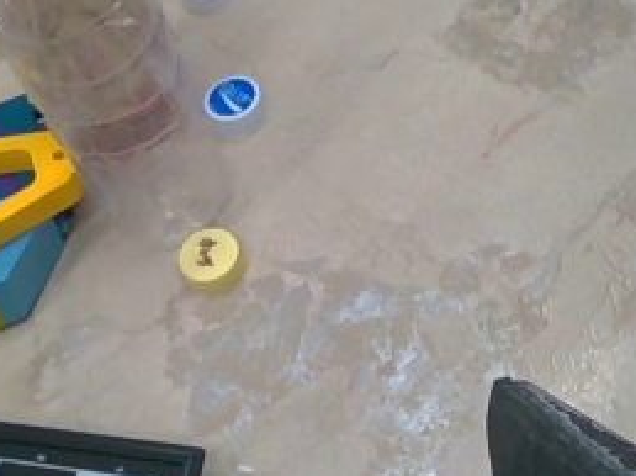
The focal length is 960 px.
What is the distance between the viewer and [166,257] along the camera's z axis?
1.489 feet

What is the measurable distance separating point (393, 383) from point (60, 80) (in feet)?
0.59

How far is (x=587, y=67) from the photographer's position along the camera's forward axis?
0.47 meters

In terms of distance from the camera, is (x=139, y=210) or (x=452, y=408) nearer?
(x=452, y=408)

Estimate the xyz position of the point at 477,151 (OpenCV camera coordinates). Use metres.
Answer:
(0.074, -0.040, 0.455)

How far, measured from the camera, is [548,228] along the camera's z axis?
0.42m

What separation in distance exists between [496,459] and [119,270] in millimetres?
333

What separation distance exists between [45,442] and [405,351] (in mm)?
153

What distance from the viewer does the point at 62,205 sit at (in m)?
0.44

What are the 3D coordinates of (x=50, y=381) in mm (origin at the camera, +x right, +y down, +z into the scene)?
(-121, 65, 428)

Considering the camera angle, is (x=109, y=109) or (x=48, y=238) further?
(x=48, y=238)

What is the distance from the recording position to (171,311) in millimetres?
437

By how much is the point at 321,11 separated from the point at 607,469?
0.45 meters

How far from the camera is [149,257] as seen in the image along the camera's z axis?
45.6cm

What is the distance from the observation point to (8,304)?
0.43 meters

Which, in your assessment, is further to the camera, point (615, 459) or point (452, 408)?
point (452, 408)

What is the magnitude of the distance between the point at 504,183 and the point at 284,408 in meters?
0.14

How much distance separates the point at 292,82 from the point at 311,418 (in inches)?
7.36

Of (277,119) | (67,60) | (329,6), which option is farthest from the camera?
(329,6)

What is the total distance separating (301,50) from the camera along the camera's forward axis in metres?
0.51

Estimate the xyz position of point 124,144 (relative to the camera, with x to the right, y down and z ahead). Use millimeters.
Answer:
(-79, -38, 386)

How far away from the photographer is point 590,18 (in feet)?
1.60

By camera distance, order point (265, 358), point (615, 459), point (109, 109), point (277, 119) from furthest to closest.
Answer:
1. point (277, 119)
2. point (265, 358)
3. point (109, 109)
4. point (615, 459)
